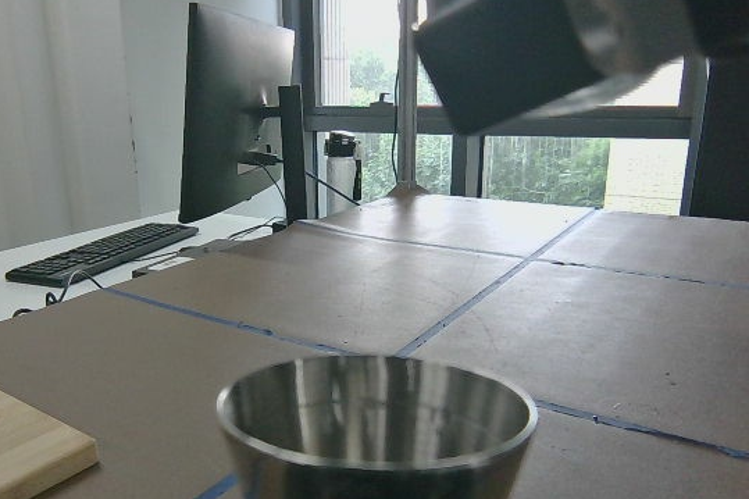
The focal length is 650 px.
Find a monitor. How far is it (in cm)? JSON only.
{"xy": [243, 134], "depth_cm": 113.2}
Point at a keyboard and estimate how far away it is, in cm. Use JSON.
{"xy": [107, 252], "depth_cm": 130.1}
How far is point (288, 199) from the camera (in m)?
1.21
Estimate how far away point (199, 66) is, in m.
0.93
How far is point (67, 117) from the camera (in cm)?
246.3
